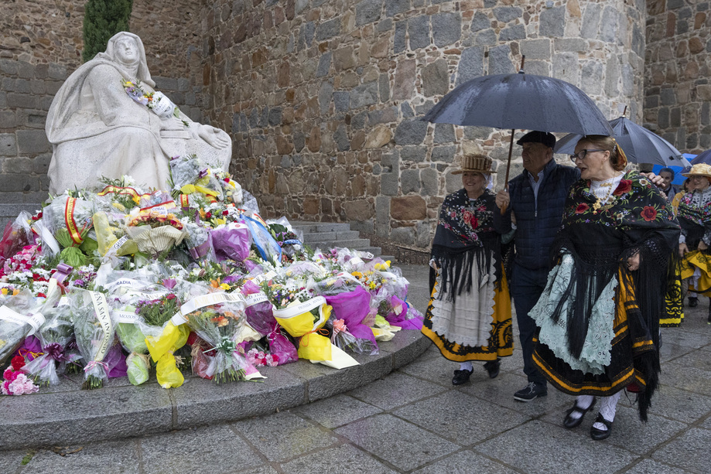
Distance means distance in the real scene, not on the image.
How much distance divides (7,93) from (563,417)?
11248 millimetres

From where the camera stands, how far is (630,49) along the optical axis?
833 cm

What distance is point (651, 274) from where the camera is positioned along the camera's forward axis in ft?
8.97

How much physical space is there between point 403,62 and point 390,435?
21.4 ft

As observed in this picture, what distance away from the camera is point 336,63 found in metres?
9.34

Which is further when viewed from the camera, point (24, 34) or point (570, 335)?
point (24, 34)

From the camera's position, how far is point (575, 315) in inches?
109

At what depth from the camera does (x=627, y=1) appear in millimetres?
8200

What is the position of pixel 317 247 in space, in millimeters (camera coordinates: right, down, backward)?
(-516, 137, -7857)

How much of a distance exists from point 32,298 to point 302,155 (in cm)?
717

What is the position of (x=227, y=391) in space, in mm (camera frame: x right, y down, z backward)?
(-656, 794, -2958)

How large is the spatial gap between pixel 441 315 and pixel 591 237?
1052 mm

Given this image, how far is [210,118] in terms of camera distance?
12.9 meters

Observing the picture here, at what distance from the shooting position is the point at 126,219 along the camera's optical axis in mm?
3934

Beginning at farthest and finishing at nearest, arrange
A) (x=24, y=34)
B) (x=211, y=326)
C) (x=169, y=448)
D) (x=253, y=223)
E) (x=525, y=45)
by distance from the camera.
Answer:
(x=24, y=34) → (x=525, y=45) → (x=253, y=223) → (x=211, y=326) → (x=169, y=448)

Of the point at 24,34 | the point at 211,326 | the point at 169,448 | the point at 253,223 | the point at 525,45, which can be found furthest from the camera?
the point at 24,34

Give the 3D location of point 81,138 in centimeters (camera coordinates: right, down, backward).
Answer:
(-238, -85, -497)

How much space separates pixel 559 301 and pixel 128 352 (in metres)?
2.32

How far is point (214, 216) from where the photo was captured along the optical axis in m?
4.50

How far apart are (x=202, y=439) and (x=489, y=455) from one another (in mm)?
1308

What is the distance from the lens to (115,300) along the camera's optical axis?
3235 millimetres

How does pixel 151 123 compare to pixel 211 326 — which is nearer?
pixel 211 326

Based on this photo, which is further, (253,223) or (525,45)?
(525,45)
